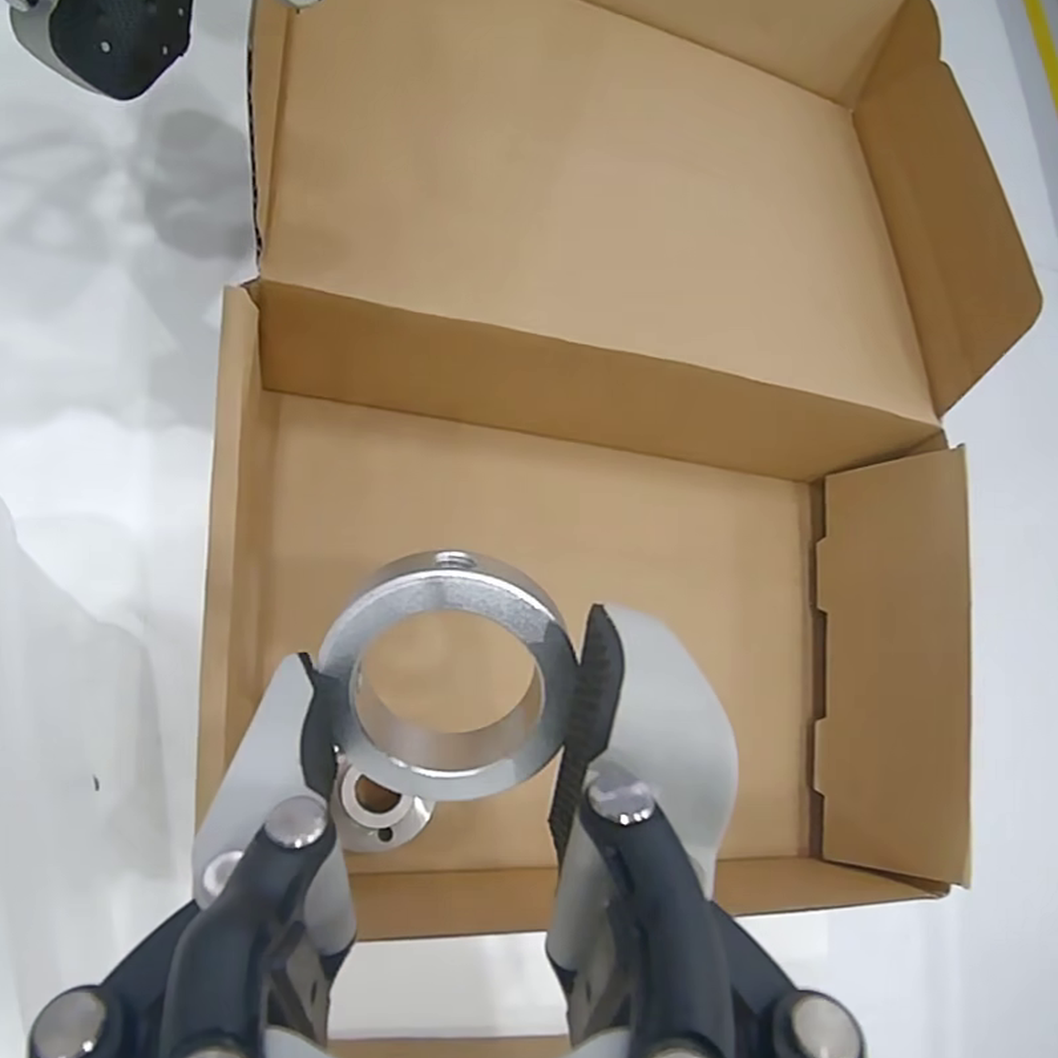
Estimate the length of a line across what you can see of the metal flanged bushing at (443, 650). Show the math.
Physical size ≈ 4.8 cm
Edge pixels: (420, 555), (480, 797)
Size in the image = √((480 − 420)² + (797 − 555)²) = 249 px
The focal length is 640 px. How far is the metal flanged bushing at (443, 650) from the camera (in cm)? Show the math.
Depth = focal length × physical size / size in the image = 640 × 4.8 / 249 = 12.3 cm
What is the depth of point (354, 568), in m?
0.279
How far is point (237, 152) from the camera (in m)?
0.284
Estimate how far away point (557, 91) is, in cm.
27.6
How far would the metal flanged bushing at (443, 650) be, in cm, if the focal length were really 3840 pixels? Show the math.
Depth = focal length × physical size / size in the image = 3840 × 4.8 / 249 = 74.0 cm
